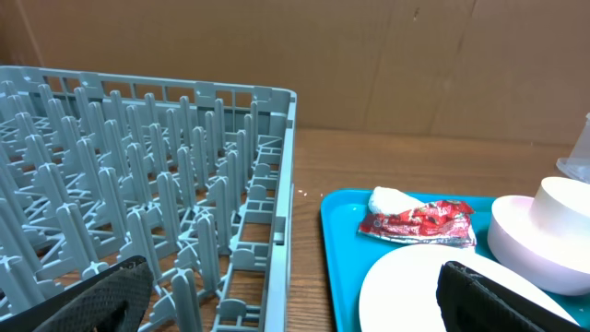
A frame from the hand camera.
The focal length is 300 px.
Is the tool tip closer to the plate located at 398,304 or the teal tray located at 355,250? Answer in a sentence. Between the plate located at 398,304 and the teal tray located at 355,250, my fingertips are closest to the plate.
From the fingertips, how far forward (along the gripper axis) is the white bowl located at 541,256? Roughly is fine. Answer in a sentence. Only counting the approach direction, the white bowl located at 541,256 is forward of the fingertip plane by 14 cm.
Is the white bowl located at 541,256 on the left or right of the gripper as seen in the photo? Answer in a sentence. The white bowl located at 541,256 is positioned to the gripper's right.
